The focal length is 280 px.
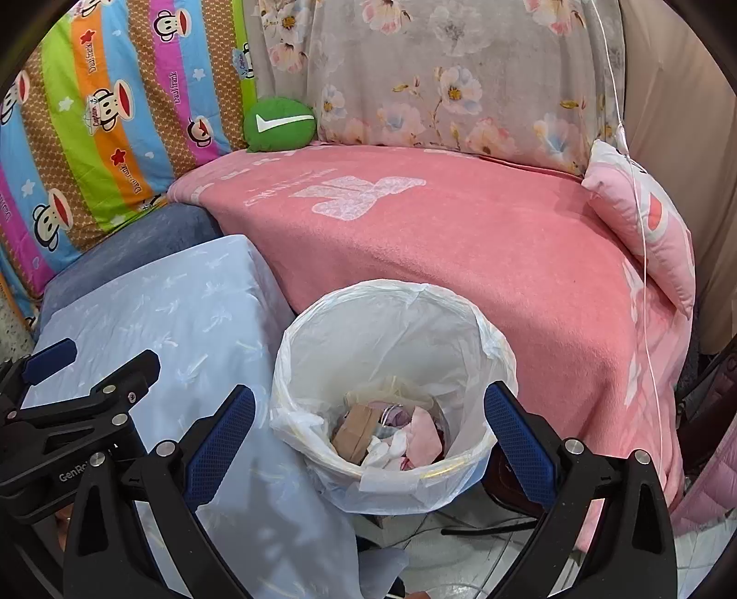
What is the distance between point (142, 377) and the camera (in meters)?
0.103

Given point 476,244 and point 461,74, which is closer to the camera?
point 476,244

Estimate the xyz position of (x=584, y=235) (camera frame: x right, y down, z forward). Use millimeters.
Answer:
(394, -138, 405)

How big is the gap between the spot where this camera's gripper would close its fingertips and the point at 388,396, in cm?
32.4

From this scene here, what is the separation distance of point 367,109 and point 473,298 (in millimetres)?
988

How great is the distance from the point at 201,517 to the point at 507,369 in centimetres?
31.8

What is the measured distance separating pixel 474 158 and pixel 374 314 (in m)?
0.714

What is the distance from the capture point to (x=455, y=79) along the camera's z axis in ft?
2.156

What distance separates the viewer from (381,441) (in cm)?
34.9

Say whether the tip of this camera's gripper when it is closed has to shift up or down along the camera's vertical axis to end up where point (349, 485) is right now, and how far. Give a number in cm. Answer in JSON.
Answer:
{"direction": "down", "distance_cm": 11.6}

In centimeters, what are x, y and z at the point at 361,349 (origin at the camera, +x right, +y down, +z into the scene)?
(-1.3, 5.7, 41.6)

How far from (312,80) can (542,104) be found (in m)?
0.953

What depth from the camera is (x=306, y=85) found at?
992mm

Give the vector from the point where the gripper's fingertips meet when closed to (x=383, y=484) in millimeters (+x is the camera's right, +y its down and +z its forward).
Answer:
(9, 91, 53)

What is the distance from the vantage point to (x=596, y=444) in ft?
0.808

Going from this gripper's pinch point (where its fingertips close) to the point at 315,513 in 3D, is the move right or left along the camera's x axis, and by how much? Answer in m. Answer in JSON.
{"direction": "left", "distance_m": 0.045}

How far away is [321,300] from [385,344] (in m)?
0.126

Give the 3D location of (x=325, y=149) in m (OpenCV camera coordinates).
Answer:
(-0.178, -0.641, 1.004)

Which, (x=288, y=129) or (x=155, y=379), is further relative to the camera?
(x=288, y=129)

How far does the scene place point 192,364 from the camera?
0.968ft

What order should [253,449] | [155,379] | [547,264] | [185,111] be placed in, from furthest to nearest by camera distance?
[185,111] > [547,264] > [253,449] > [155,379]

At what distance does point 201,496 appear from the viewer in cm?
6.1

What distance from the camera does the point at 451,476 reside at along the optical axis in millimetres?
187

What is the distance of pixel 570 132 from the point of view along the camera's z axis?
1.838 feet

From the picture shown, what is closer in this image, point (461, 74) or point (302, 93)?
point (461, 74)

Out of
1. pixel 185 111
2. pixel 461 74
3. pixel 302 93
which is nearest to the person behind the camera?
pixel 461 74

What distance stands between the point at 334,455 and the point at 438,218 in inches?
15.66
